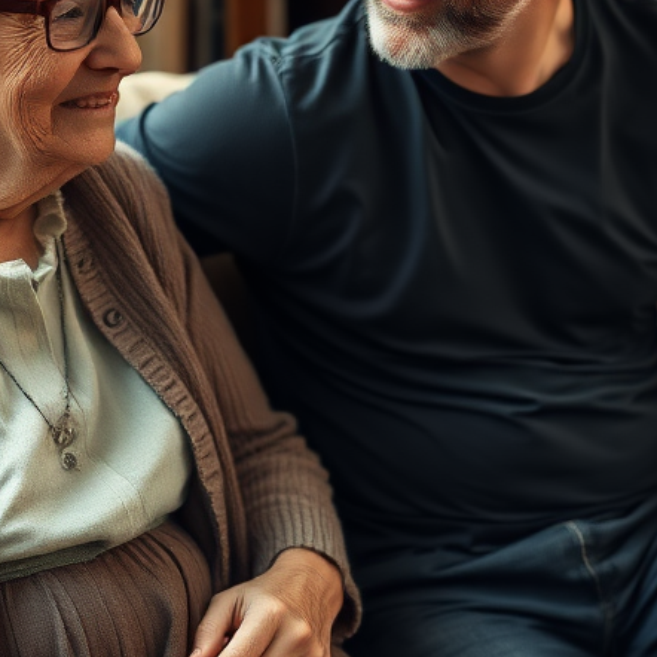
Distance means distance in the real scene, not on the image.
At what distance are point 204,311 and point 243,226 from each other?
0.11m

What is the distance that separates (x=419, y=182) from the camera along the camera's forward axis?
1.60 m

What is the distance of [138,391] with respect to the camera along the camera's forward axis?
56.4 inches

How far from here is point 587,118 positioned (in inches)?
65.0

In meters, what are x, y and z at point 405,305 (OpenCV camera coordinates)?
(0.08, -0.02, 1.62)

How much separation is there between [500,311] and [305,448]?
0.25 metres

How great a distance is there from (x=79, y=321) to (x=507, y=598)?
511 millimetres

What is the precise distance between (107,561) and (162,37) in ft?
6.04

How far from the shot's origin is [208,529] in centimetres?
144

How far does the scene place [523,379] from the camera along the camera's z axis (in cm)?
166

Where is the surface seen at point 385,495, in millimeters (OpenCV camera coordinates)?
(59, 173, 1651)

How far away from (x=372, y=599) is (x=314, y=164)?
0.45 m

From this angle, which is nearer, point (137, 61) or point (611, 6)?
point (137, 61)

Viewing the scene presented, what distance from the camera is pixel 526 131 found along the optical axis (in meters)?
1.63

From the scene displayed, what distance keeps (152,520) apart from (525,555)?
0.41 metres

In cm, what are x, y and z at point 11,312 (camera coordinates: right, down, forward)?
(-28, -1, 137)

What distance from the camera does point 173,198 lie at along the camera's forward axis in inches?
64.0

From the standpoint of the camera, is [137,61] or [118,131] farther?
[118,131]

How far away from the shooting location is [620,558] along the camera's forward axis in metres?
1.62

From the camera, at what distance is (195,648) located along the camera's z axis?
1.37 metres
